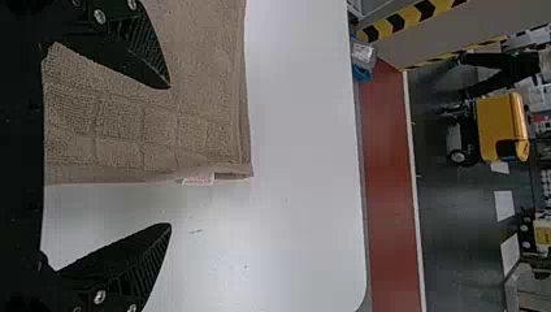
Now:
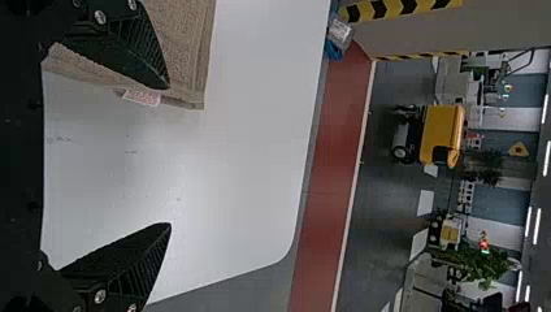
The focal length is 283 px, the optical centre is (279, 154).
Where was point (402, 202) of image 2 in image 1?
[475, 209]
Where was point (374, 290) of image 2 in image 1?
out of view
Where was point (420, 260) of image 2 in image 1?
[518, 274]
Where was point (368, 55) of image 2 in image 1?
[396, 67]
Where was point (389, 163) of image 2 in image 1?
[448, 169]
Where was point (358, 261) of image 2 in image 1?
[441, 285]
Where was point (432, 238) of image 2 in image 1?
[525, 245]
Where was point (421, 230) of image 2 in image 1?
[509, 238]
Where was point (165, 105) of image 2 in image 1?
[219, 181]
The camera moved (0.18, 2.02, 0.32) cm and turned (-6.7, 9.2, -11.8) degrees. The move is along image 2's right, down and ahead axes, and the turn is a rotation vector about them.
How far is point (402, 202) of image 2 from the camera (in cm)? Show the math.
Match in image 1: (475, 209)
Lens distortion: small
With the camera's turn undone = (475, 209) rotated by (6.7, -9.2, 11.8) degrees = (401, 202)
Parallax in x = 401 - 402 = -1 px, too small to triangulate
Depth by eye: about 467.5 cm
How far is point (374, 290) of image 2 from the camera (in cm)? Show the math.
Match in image 1: out of view, so can't triangulate
Depth by eye: about 397.2 cm
